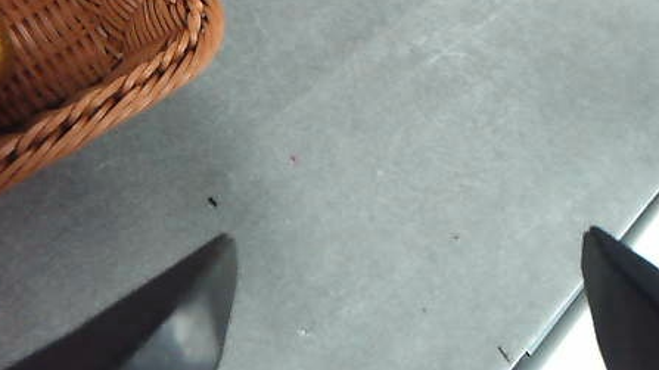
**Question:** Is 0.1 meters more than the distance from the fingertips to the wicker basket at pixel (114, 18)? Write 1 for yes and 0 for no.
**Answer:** 0

